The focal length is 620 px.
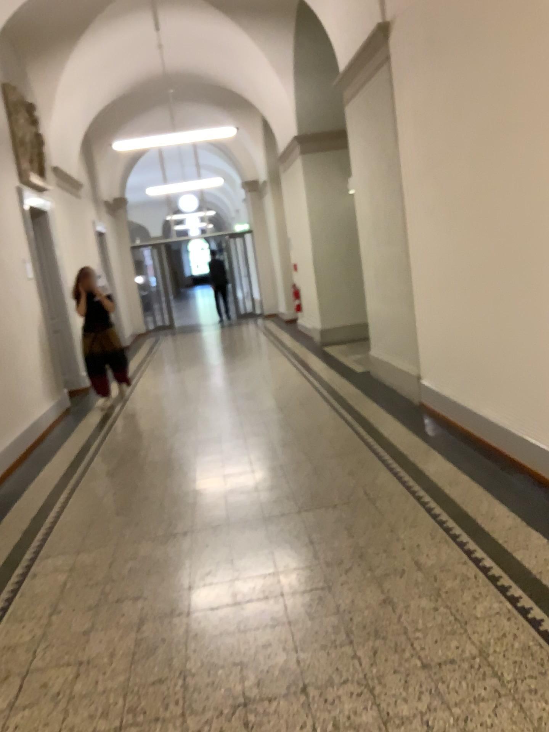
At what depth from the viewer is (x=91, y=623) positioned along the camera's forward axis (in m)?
2.59

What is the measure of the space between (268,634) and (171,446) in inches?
110

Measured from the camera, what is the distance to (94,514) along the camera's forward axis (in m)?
3.78

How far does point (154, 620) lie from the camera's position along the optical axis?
8.33 feet

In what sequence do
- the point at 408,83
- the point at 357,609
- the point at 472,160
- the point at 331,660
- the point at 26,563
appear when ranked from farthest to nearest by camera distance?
the point at 408,83
the point at 472,160
the point at 26,563
the point at 357,609
the point at 331,660

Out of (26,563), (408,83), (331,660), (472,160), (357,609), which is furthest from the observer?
(408,83)

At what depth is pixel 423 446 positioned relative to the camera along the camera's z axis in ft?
13.8

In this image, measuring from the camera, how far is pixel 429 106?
4.13m

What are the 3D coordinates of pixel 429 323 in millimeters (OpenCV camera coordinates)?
(1172, -311, 4715)

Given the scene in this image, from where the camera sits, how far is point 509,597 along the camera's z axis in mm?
2357

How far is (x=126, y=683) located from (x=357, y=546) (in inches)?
48.2

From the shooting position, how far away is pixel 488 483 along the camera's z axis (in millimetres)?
3445

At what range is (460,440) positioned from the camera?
4.23m

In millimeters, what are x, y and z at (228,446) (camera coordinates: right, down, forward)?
(-363, 637, 4777)

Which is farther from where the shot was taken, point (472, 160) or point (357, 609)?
point (472, 160)

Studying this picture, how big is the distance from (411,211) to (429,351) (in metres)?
1.09

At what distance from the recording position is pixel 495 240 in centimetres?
348

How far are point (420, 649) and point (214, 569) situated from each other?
3.59 feet

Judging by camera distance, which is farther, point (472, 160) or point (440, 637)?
point (472, 160)

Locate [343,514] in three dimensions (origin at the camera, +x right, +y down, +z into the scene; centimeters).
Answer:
(36, 81, 331)

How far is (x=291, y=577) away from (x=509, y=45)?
2.77 m

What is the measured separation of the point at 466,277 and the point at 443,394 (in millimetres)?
1091
